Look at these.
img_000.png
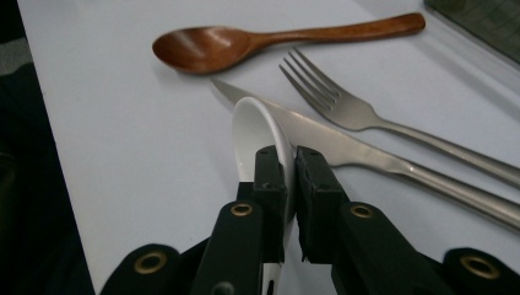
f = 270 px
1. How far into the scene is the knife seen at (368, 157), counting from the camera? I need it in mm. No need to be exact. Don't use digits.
one hundred forty-one millimetres
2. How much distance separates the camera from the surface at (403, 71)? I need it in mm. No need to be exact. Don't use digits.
one hundred sixty-five millimetres
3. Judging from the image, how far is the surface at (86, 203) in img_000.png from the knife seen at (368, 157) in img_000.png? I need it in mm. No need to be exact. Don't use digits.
one hundred fifty-nine millimetres
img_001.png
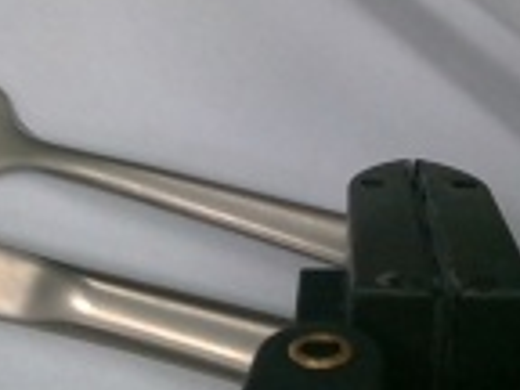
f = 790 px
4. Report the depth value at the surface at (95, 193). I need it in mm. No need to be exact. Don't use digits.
one hundred thirty-seven millimetres
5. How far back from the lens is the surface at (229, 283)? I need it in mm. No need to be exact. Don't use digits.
one hundred thirty-one millimetres
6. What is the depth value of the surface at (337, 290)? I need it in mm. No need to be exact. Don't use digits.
eighty-three millimetres
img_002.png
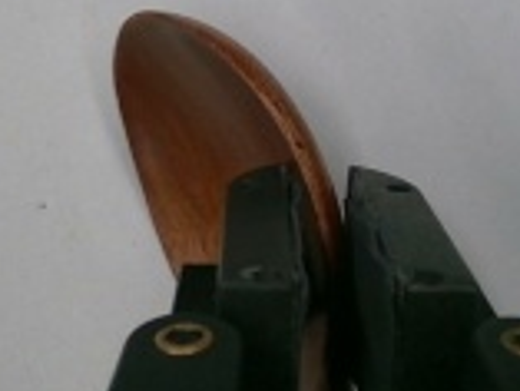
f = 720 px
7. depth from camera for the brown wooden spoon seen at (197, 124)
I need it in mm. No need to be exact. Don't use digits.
one hundred eleven millimetres
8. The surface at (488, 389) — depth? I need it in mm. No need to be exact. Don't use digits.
sixty-four millimetres
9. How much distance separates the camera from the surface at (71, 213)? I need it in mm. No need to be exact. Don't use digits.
one hundred twenty-seven millimetres
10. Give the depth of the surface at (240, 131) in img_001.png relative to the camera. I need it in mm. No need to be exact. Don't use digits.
one hundred thirty-seven millimetres
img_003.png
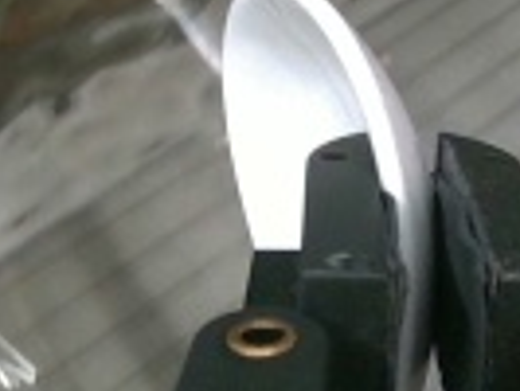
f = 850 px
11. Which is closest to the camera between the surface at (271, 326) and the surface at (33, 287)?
the surface at (271, 326)
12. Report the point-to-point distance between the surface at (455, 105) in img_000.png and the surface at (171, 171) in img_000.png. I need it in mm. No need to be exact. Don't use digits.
one hundred sixty-eight millimetres
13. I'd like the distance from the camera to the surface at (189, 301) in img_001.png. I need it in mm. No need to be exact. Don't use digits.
one hundred twenty-seven millimetres
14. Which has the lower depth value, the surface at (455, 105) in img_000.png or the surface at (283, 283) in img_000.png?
the surface at (283, 283) in img_000.png
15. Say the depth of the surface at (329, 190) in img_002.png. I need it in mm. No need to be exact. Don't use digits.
ninety-seven millimetres
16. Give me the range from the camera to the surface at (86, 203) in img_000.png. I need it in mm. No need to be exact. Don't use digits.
one hundred fifty-one millimetres
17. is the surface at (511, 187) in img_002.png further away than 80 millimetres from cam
yes
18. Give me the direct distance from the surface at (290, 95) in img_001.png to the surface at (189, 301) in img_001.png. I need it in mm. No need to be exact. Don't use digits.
forty millimetres
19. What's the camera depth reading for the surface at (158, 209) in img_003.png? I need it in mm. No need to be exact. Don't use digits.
one hundred eighty-six millimetres
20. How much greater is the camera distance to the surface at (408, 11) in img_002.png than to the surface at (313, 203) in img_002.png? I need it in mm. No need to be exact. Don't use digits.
forty-three millimetres
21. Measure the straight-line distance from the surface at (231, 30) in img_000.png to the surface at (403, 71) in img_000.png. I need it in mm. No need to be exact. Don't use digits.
one hundred fifteen millimetres
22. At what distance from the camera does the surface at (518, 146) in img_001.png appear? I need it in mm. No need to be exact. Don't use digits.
one hundred thirty-four millimetres
